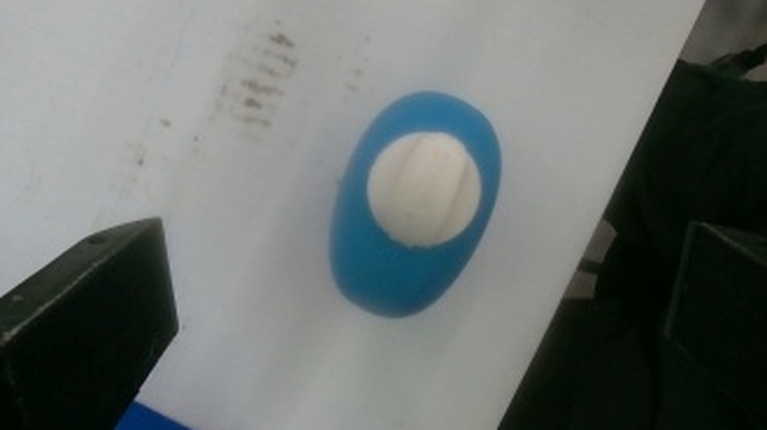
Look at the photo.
Q1. Do you know how wide the white cap is? (Unit: centimeters) Answer in a sentence.
A1. I'd say 3 centimetres.

